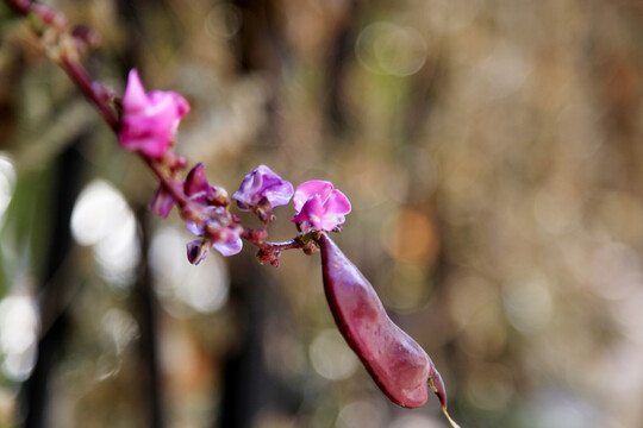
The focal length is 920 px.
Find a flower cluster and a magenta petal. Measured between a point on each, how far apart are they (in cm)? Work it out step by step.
Flower cluster: at (208, 199), depth ≈ 25.5 cm
Magenta petal: at (149, 118), depth ≈ 25.0 cm
Offset in the image plane ≈ 2.7 cm
Depth offset = 25.5 − 25.0 = 0.5 cm
Distance = √(offset in the image plane² + depth offset²) = √(2.7² + 0.5²) = 2.7 cm
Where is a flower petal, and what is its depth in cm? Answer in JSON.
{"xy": [262, 189], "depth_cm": 26.9}
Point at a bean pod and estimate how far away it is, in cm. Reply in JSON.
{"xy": [378, 333], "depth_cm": 24.2}
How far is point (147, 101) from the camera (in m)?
0.251
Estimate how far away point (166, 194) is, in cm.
25.4
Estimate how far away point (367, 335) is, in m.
0.239
